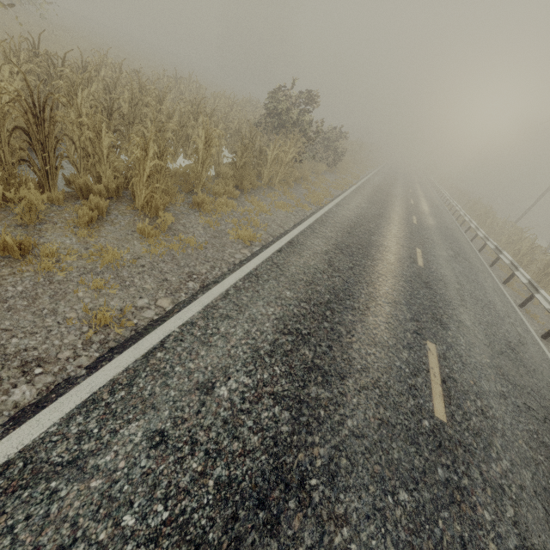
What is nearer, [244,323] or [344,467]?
[344,467]

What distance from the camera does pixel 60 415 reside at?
7.59 ft

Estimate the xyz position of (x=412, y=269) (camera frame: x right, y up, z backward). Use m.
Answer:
(4.06, 0.16, -8.09)

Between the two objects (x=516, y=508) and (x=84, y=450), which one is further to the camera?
(x=516, y=508)

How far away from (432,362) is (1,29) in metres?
22.1

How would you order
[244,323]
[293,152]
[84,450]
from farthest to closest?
[293,152]
[244,323]
[84,450]

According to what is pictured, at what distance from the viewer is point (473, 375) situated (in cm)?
486

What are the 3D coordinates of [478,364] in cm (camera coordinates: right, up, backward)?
(387, -171, -523)

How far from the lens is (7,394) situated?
240 cm

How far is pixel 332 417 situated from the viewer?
10.3 feet

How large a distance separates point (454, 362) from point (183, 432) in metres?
4.77

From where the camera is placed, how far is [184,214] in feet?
20.3

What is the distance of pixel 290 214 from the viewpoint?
8.72m

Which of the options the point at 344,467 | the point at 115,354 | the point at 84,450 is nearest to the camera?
the point at 84,450

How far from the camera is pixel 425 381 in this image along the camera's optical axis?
13.9 feet

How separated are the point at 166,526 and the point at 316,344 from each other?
8.59 ft

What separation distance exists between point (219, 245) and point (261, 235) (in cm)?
126

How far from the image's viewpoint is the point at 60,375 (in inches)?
105

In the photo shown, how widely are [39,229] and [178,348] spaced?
3.03m

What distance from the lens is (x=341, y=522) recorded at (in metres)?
2.35

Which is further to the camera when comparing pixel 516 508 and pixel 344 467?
pixel 516 508

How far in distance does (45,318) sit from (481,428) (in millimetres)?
5820

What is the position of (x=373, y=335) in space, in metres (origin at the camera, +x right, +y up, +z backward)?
(1.69, -1.04, -4.71)
